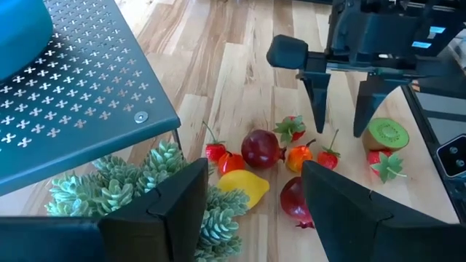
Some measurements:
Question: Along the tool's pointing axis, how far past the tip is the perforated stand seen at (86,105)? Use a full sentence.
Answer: The perforated stand seen at (86,105) lies ahead of the gripper tips, along the gripper axis, by 6.9 centimeters.

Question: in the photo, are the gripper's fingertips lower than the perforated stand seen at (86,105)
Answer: Yep.

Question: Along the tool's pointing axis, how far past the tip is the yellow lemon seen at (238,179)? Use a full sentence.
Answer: The yellow lemon seen at (238,179) lies ahead of the gripper tips, along the gripper axis, by 12.8 centimeters.

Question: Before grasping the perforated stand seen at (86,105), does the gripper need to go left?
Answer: yep

